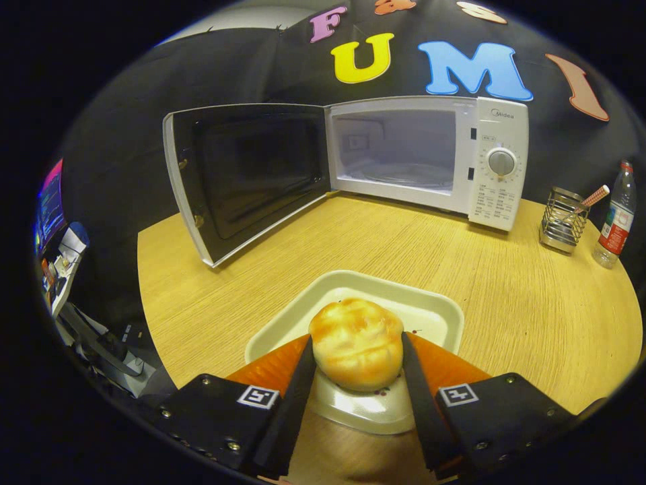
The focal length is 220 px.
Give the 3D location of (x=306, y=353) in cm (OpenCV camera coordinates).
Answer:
(-1.2, 7.5, 11.6)

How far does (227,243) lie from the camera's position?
0.973 feet

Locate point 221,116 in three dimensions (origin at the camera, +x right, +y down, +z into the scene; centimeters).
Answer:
(-14.0, -18.3, 21.4)

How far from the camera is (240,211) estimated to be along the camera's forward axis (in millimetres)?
306

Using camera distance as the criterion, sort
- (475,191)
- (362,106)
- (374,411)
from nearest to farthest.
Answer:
(374,411) < (475,191) < (362,106)

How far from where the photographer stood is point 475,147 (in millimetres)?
248

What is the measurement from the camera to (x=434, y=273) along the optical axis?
0.230m

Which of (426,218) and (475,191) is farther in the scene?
(426,218)

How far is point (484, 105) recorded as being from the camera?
18.4cm

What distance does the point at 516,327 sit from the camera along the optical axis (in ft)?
0.438

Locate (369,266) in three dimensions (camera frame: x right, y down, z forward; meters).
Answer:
(0.055, 0.033, 0.261)

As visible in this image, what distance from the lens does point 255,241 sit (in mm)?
359

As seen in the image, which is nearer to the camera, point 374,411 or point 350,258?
point 374,411

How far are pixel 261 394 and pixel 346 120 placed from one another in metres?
0.487

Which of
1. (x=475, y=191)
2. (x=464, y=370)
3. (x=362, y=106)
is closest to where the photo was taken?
(x=464, y=370)

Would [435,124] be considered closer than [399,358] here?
No

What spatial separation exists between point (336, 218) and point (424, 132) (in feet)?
0.788

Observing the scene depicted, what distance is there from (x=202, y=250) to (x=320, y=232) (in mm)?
186

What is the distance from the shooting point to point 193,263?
0.331 meters

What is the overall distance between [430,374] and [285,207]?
360mm

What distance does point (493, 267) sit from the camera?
0.704ft

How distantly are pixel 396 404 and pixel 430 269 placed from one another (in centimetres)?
18.0

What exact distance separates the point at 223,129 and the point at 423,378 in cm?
33.6
